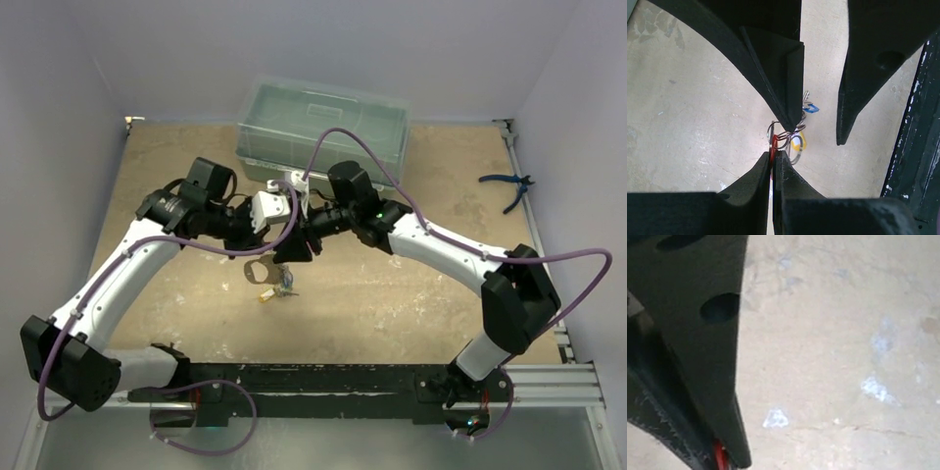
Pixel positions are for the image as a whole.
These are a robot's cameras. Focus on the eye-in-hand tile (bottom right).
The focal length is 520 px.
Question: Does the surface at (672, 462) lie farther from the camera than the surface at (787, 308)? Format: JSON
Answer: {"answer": false}

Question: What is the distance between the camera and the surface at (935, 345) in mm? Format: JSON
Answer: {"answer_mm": 395}

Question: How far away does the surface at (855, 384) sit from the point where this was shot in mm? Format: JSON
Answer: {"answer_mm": 387}

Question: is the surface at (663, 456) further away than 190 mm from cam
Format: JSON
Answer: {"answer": true}

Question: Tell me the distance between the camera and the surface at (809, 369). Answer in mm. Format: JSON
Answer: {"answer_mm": 399}

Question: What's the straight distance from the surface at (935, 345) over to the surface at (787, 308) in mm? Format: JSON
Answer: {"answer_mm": 112}

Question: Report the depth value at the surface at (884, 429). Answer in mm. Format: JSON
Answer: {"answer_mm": 366}

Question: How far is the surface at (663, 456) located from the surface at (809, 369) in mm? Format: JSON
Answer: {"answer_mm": 125}

